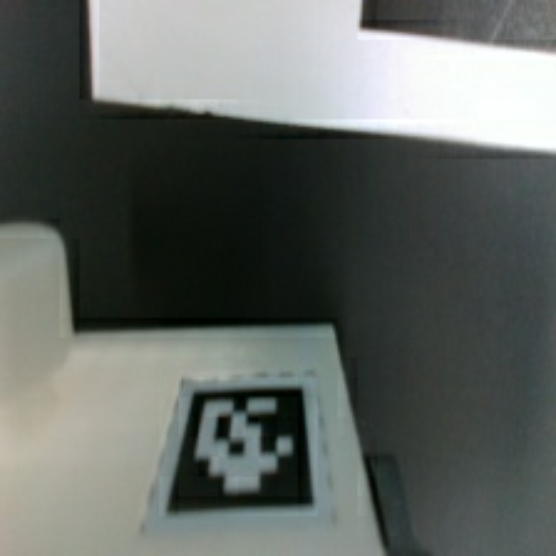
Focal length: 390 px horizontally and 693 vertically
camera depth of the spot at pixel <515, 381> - 9.2 cm
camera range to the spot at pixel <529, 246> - 8.7 cm
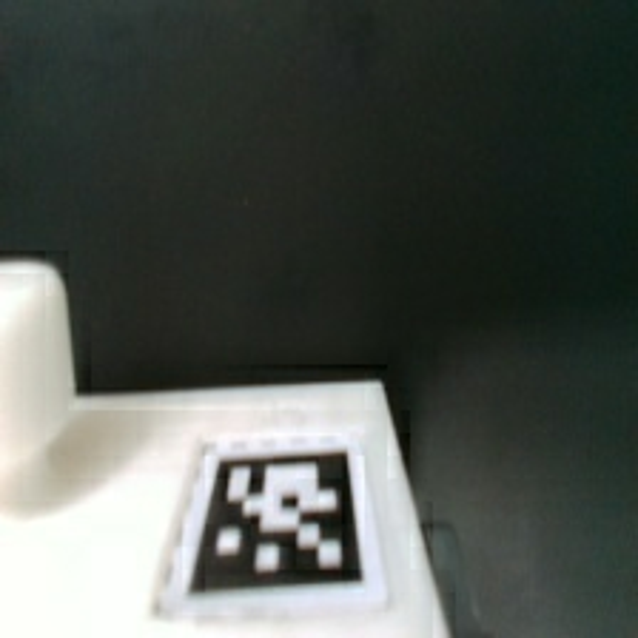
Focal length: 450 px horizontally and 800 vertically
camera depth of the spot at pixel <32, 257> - 8.8 cm
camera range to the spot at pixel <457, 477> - 9.8 cm
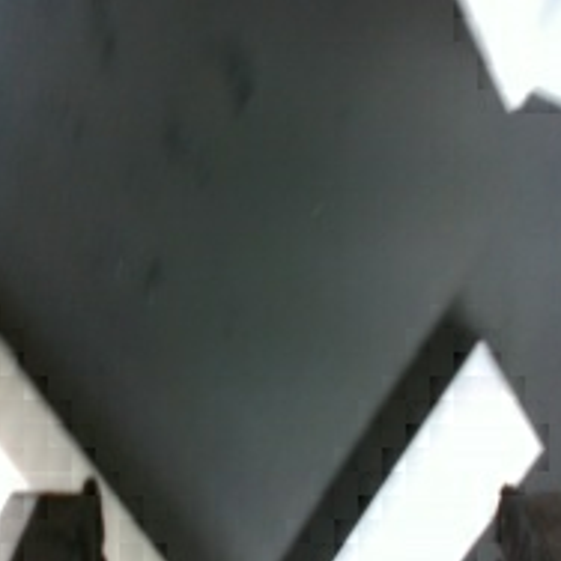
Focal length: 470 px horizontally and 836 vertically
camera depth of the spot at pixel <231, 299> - 21.6 cm
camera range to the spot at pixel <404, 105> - 20.0 cm
